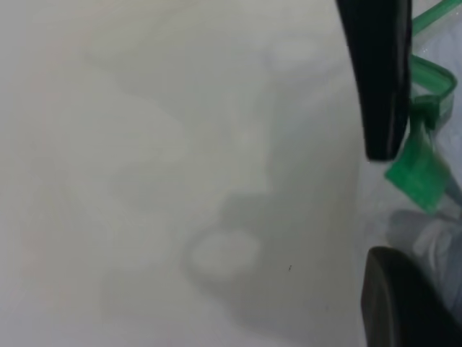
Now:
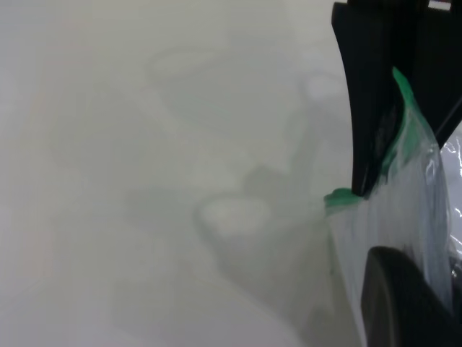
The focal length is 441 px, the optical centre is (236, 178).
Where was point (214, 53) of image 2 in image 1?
[136, 41]
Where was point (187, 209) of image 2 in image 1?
[127, 224]
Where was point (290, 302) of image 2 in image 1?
[250, 309]
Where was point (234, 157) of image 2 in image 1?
[171, 156]
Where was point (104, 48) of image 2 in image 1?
[14, 54]
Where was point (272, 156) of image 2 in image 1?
[212, 148]
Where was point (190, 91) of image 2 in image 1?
[114, 88]
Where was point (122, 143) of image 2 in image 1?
[47, 160]
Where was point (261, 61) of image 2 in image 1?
[188, 41]
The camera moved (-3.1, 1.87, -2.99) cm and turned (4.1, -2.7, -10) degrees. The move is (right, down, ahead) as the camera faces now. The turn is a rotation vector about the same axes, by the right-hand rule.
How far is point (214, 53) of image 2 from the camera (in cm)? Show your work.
Match in image 1: (136, 41)
Lens distortion: small
With the camera's turn undone = (136, 41) rotated by (-4.1, 2.7, 10) degrees = (181, 63)
Parallax in x = 181 − 214 = -33 px
Pixels from centre = 181 − 236 = -55 px
Depth = (focal length × move right − pixels from centre × move ahead) ÷ parallax = (441 × (-3.1) − (-55) × (-2.99)) ÷ (-33) = (-1367.1 − 164.45) ÷ (-33) = -1531.55 ÷ (-33) = 46.4 cm
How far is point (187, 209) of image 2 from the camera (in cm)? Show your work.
Match in image 1: (127, 224)
Lens distortion: small
With the camera's turn undone = (127, 224) rotated by (-4.1, 2.7, 10) degrees = (139, 237)
Parallax in x = 139 − 187 = -48 px
Pixels from centre = 139 − 236 = -97 px
Depth = (focal length × move right − pixels from centre × move ahead) ÷ parallax = (441 × (-3.1) − (-97) × (-2.99)) ÷ (-48) = (-1367.1 − 290.03) ÷ (-48) = -1657.13 ÷ (-48) = 34.5 cm
